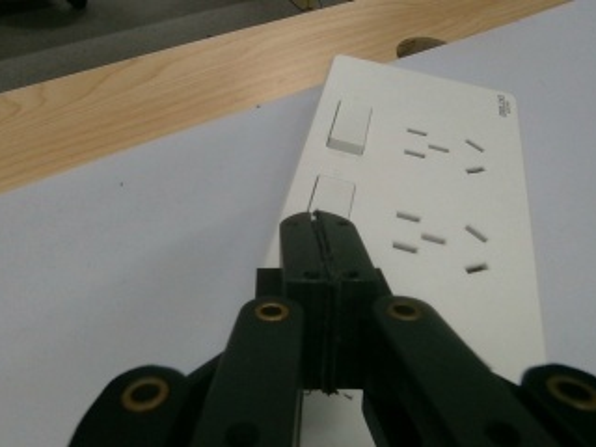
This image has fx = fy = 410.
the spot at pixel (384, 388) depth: 70 mm
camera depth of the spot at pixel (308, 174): 145 mm
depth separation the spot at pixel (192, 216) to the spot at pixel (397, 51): 123 mm
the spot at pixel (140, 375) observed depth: 59 mm
